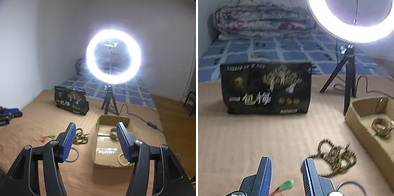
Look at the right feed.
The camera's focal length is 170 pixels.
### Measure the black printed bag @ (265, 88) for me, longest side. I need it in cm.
23.7 centimeters

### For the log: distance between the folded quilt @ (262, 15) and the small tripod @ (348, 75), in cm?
83.0 centimeters

